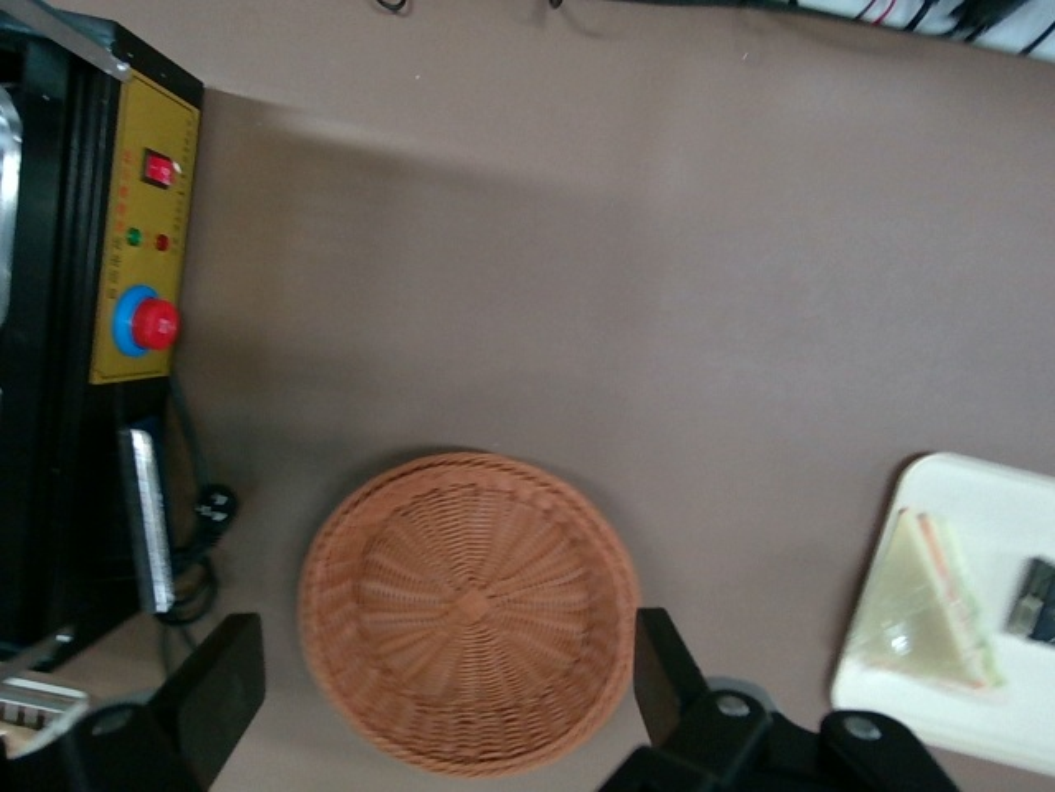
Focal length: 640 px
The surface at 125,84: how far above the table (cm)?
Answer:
10.9 cm.
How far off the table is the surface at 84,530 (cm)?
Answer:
10.3 cm.
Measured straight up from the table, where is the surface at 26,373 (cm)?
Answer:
14.0 cm.
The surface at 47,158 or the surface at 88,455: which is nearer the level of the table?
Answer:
The surface at 88,455.
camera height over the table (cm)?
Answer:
57.1 cm.
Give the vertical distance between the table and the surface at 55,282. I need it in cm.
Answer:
13.5 cm.
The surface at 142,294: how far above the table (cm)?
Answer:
7.1 cm.
